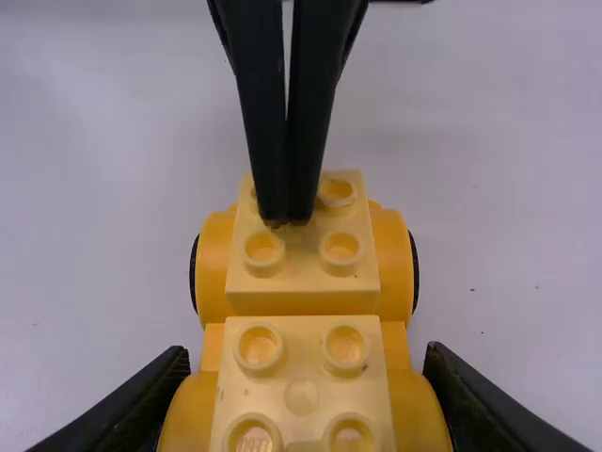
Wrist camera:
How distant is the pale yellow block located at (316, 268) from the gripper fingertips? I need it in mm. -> About 30 mm
